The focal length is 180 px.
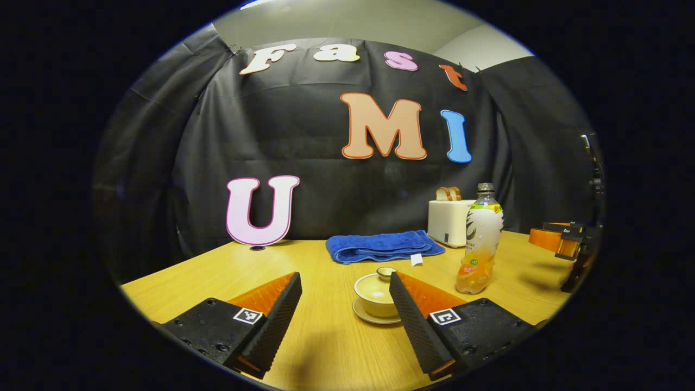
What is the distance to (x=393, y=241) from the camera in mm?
534

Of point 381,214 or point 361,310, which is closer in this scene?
point 361,310

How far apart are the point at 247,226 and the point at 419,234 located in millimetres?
652

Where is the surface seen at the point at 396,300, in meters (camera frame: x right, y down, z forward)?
(0.037, 0.091, 0.110)

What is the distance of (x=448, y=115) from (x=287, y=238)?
1024 millimetres

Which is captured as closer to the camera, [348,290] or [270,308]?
[270,308]

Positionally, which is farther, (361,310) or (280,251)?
(280,251)

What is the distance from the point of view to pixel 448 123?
0.706 m

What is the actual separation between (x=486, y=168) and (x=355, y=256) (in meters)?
0.873

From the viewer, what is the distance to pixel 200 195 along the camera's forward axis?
1.671 ft

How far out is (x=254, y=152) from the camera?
612mm

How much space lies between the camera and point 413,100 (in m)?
0.677

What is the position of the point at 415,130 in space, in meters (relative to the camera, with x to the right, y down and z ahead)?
(0.289, -0.335, 0.668)

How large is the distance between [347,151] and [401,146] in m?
0.228

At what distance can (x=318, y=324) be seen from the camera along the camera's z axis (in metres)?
0.177

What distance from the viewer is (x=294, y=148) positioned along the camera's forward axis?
627 millimetres

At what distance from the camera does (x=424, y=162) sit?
2.269 ft

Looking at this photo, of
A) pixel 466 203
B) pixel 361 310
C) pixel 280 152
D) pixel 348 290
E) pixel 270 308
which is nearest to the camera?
pixel 270 308

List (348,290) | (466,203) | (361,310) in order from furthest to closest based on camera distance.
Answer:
(466,203)
(348,290)
(361,310)

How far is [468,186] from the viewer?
2.335ft

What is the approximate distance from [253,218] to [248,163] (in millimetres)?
250

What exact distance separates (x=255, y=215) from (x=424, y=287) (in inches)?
26.12

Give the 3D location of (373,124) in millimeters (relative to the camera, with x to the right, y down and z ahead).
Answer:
(98, -340, 640)
